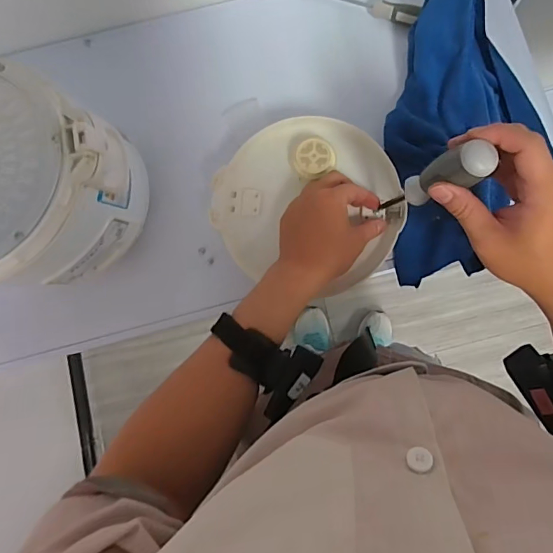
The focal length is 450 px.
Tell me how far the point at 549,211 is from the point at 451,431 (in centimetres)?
16.1

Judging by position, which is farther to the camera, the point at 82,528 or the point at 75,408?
the point at 75,408

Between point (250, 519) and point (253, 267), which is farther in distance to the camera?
point (253, 267)

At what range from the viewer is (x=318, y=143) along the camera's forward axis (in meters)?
0.493

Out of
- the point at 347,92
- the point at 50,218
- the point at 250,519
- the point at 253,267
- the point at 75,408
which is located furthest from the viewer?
the point at 75,408

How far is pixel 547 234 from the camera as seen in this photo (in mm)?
294

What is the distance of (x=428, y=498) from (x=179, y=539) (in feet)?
0.408

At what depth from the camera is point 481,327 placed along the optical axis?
144.9 cm

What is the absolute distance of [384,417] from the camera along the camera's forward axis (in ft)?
0.989

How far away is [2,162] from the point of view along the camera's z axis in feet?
1.278

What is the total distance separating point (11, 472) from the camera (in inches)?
47.18

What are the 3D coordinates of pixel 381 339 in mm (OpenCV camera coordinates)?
(343, 196, 1465)

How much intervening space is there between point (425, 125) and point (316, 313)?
104.0 centimetres

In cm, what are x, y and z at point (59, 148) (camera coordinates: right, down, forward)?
(-17.8, -10.8, 37.6)

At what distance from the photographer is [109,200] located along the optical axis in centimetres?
44.9

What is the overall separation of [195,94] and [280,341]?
1.139 ft

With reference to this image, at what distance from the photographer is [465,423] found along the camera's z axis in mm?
305

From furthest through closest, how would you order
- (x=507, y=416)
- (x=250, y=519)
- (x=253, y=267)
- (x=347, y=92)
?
(x=347, y=92) → (x=253, y=267) → (x=507, y=416) → (x=250, y=519)

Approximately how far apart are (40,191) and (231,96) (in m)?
0.276

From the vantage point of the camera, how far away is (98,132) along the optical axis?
0.399 meters

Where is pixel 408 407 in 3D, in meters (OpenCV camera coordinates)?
(0.088, 0.084, 0.304)

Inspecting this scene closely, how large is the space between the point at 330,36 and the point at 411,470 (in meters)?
0.514

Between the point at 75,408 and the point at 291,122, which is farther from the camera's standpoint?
the point at 75,408
